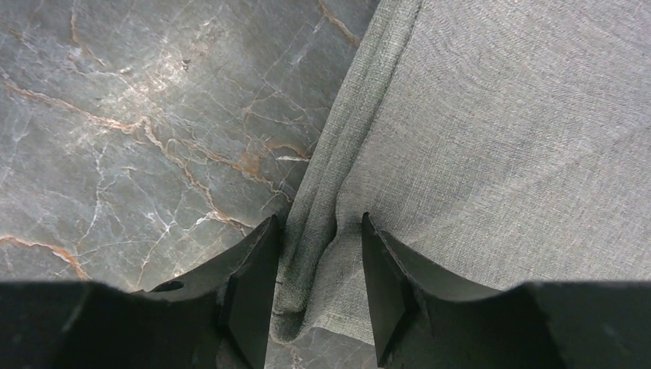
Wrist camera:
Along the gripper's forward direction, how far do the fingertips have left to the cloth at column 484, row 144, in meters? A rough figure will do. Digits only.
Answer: 0.03
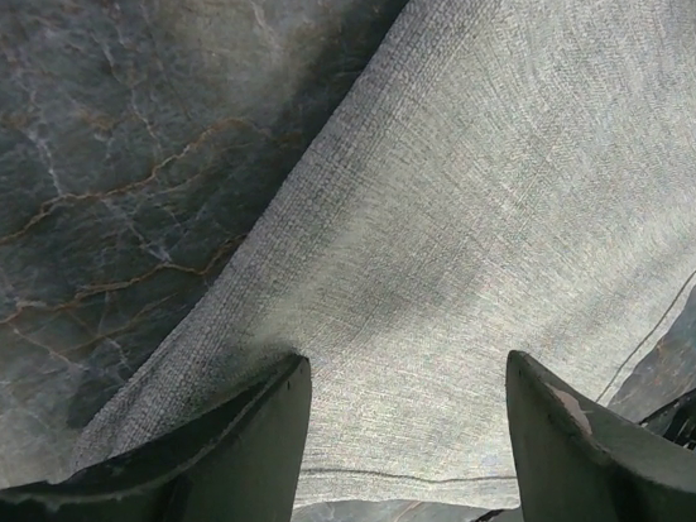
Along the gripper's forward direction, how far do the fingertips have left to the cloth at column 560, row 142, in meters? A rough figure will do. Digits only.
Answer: 0.06
